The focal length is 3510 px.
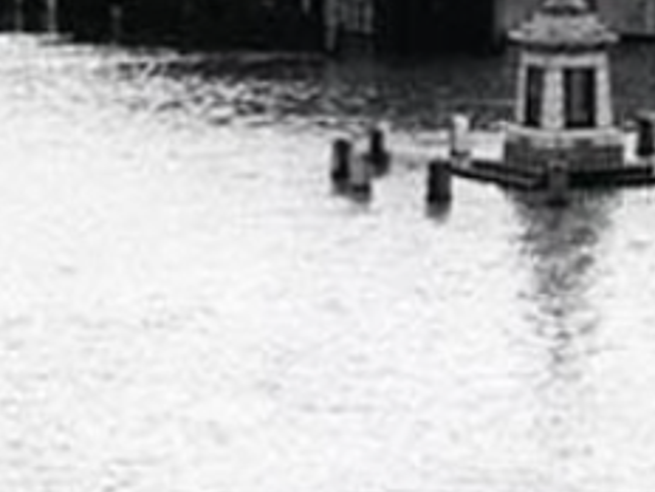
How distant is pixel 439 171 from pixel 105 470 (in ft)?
53.1

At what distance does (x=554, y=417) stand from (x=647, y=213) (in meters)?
13.2

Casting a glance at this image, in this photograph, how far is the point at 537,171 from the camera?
1703 inches

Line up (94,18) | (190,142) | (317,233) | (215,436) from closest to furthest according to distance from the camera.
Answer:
(215,436), (317,233), (190,142), (94,18)

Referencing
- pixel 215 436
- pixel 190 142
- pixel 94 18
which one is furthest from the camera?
pixel 94 18

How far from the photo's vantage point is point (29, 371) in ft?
98.4

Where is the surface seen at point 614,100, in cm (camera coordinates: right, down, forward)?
(452, -230, 5558)

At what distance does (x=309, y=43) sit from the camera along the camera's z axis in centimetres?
6894

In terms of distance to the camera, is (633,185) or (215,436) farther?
(633,185)

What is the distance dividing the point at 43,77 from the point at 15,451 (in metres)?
35.3

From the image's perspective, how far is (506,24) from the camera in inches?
2742

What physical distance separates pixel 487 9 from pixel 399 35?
1.90m

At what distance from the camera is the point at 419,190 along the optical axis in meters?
43.0

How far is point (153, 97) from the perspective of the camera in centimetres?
5682

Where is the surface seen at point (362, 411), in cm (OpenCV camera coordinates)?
(28, 132, 2818)

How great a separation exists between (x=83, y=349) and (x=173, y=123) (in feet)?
69.7

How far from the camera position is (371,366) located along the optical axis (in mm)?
30222

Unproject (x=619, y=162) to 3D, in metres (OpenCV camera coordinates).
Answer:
(3.64, -1.04, 43.95)

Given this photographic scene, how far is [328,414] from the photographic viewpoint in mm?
28076

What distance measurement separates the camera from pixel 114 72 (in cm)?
6255

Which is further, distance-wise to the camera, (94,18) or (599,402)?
(94,18)

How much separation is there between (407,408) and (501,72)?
33769mm

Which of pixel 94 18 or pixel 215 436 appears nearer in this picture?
pixel 215 436
